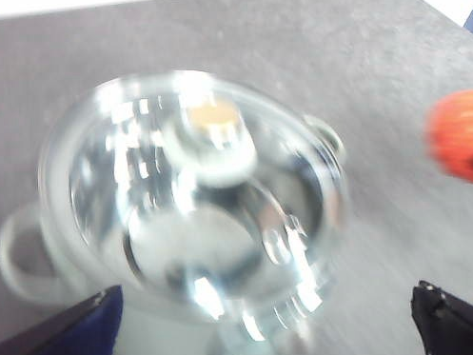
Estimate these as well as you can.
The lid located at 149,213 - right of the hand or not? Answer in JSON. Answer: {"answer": false}
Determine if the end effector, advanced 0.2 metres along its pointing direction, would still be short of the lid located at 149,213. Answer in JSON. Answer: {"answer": true}
